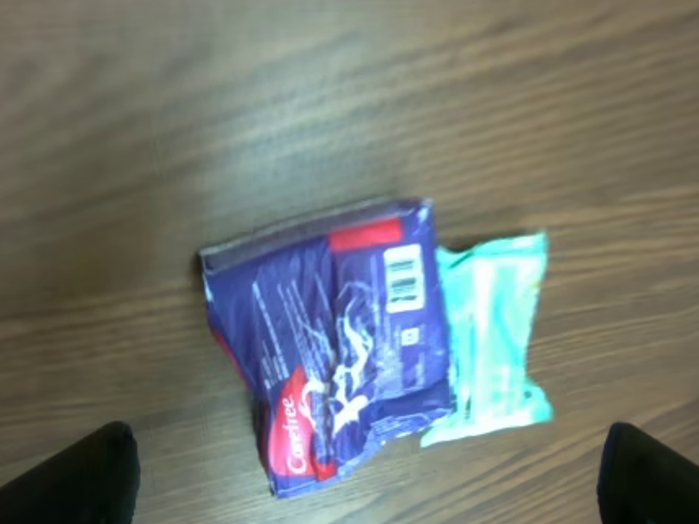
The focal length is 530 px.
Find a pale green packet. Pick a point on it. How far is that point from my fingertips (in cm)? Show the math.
Where the fingertips would meet: at (354, 454), depth ≈ 9.5 cm
Pale green packet: at (494, 273), depth ≈ 30.3 cm
Ahead = object depth − fingertip depth = 30.3 − 9.5 = 20.8 cm
Right of the fingertips ≈ 7.8 cm
Down from the fingertips ≈ -3.0 cm
Total distance = √(ahead² + right² + down²) = √(20.8² + 7.8² + (-3.0)²) = 22.4 cm
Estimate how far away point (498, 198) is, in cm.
33.3
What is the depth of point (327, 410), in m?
0.261
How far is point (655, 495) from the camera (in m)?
0.069
